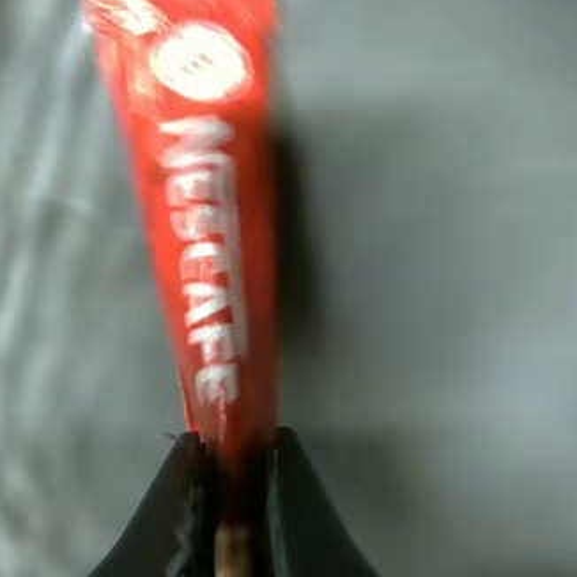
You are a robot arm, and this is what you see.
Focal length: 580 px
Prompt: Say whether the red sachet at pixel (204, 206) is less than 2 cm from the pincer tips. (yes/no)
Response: no

